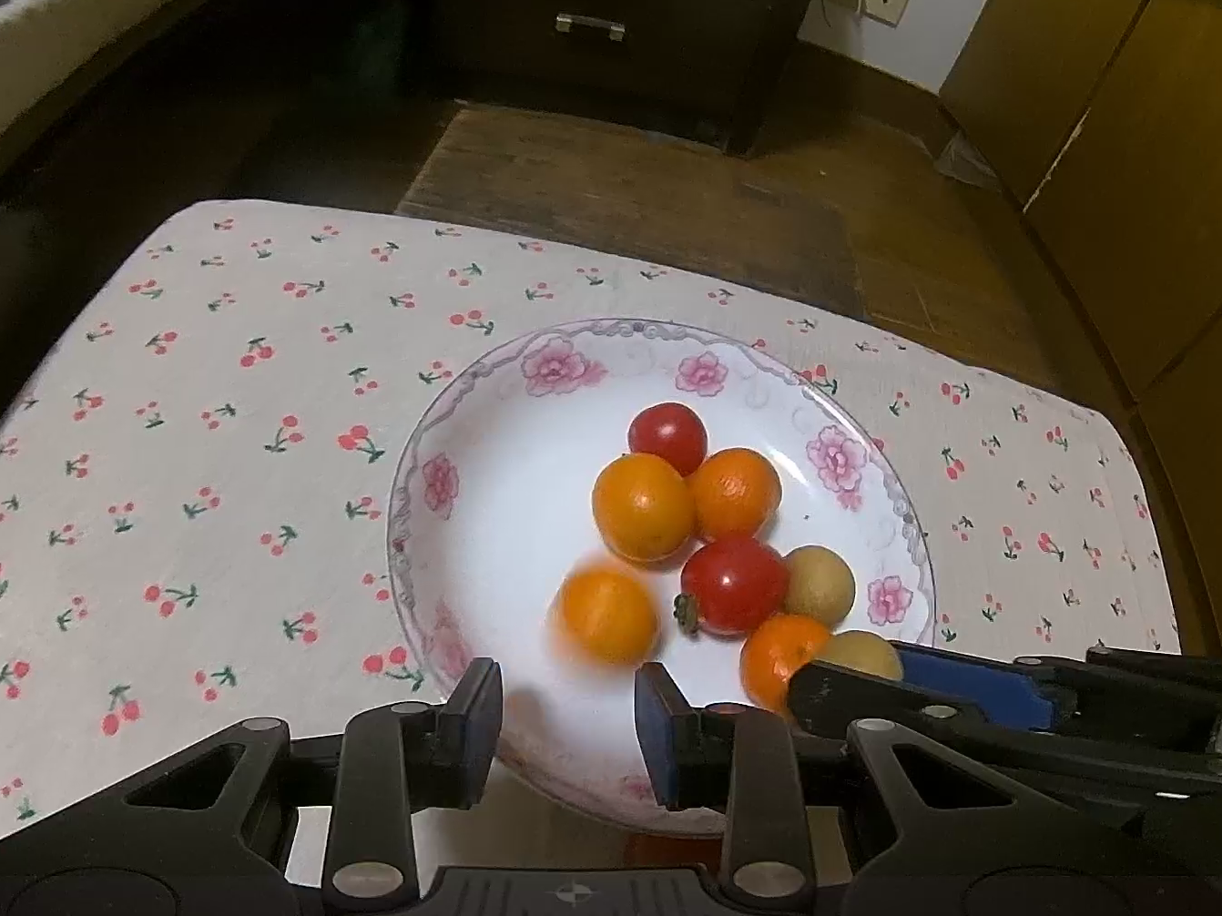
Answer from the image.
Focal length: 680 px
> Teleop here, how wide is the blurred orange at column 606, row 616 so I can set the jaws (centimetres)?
3.1
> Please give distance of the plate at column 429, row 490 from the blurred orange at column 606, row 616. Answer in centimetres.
6.8
